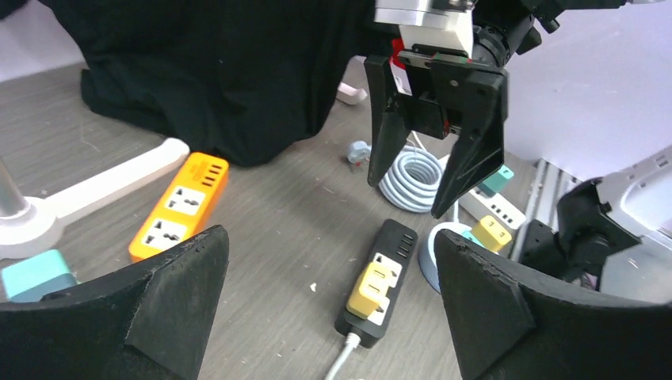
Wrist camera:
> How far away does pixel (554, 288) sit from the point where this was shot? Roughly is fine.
8cm
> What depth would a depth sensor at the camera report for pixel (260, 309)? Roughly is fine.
36cm
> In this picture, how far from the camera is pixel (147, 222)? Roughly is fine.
36cm
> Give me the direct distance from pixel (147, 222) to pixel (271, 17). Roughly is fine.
27cm
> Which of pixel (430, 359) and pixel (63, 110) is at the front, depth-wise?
pixel (430, 359)
